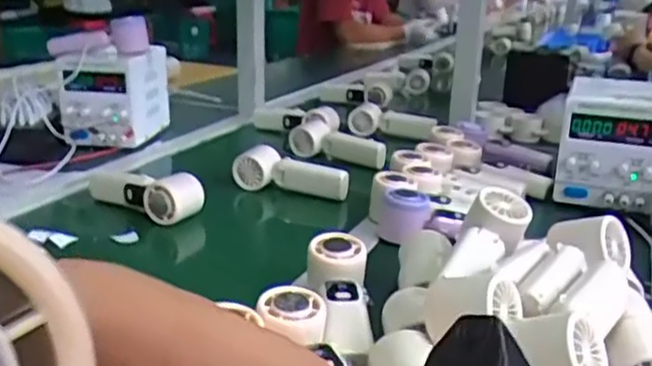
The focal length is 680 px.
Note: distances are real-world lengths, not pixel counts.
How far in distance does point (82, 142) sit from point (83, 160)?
33 mm

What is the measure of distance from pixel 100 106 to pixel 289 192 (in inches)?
14.81

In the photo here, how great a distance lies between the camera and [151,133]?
1.188m

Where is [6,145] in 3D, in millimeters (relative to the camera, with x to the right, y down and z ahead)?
(-489, -57, 1033)

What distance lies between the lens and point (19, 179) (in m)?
0.941

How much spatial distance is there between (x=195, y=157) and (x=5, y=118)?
13.51 inches

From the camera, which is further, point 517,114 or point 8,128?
point 517,114

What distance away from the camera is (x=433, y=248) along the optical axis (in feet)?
2.156

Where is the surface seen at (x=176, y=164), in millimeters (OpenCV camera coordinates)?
(-287, -35, 1293)

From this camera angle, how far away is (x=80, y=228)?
1.150 m

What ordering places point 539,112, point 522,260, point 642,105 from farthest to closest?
point 539,112 → point 642,105 → point 522,260

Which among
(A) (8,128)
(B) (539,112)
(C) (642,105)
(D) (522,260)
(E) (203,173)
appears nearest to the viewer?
(D) (522,260)

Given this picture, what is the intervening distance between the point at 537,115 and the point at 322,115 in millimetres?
384

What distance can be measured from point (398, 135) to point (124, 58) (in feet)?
1.724

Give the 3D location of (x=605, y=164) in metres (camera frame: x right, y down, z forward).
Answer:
(0.353, -0.023, 0.859)

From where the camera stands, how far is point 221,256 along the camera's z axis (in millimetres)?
878

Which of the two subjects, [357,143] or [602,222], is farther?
[357,143]

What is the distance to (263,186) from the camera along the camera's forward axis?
963mm

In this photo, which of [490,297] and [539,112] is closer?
[490,297]

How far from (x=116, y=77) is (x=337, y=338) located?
79.2 cm

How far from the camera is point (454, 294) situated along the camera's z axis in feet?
1.611

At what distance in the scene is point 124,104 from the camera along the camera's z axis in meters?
1.129

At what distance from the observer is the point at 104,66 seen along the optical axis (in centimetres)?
113.9
